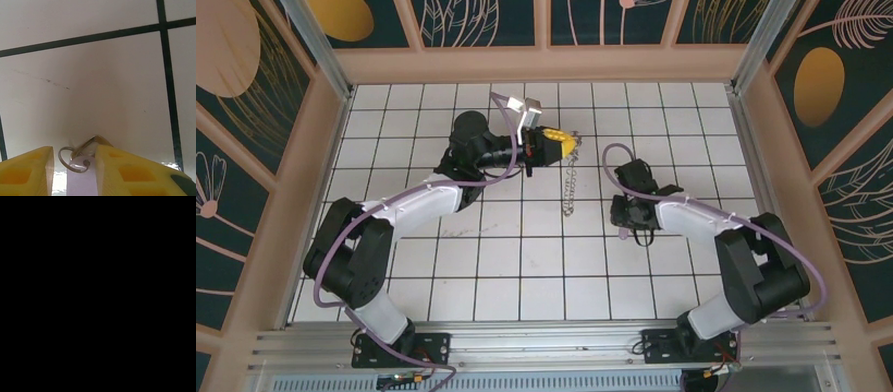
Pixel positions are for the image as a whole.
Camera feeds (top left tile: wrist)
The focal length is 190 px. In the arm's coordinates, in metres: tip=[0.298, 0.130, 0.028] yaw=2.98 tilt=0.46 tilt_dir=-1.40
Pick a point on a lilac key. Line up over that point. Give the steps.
Lilac key: pixel (81, 185)
Where the gripper would land: (79, 143)
Offset right in the image ≈ 0.000 m
Offset up in the image ≈ -0.025 m
Image right, in the arm's axes = (cos(yaw), sin(yaw)) = (cos(2.98), sin(2.98)) = (-0.987, 0.161)
Image up, in the arm's axes = (-sin(yaw), cos(yaw)) = (-0.161, -0.987)
Move = offset right · image right + offset up · image up = 0.000 · (-0.987, 0.161) + (-0.025) · (-0.161, -0.987) = (0.004, 0.025) m
Target = tip + move = (0.298, 0.130) + (0.004, 0.025) = (0.302, 0.155) m
Length of the move = √(0.004² + 0.025²) = 0.025 m
Lined up before moving (within 0.02 m)? 0.025 ≥ 0.02, so no
